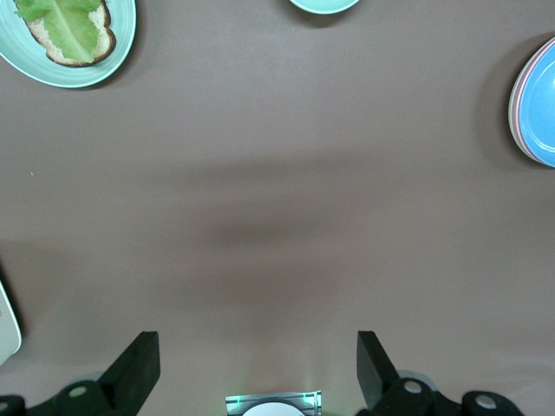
Q: The spot at pixel (482,315) to the spot at pixel (536,238), how far?
(a) 0.290 m
(b) 0.170 m
(c) 0.496 m
A: (b) 0.170 m
Q: What distance separates the spot at pixel (162,78) from the spot at pixel (462,52)?
(a) 0.073 m
(b) 0.132 m
(c) 0.428 m
(d) 0.238 m
A: (c) 0.428 m
Q: Of the spot at pixel (539,173) and the spot at pixel (482,315), which one is farther from the camera?
(a) the spot at pixel (539,173)
(b) the spot at pixel (482,315)
A: (b) the spot at pixel (482,315)
Q: As seen in the photo, which lies farther from the camera: the spot at pixel (462,52) or the spot at pixel (199,269)?
(a) the spot at pixel (462,52)
(b) the spot at pixel (199,269)
A: (b) the spot at pixel (199,269)
Q: How far from the camera would you say the spot at pixel (162,78) is?
(a) 0.280 m
(b) 0.471 m
A: (b) 0.471 m
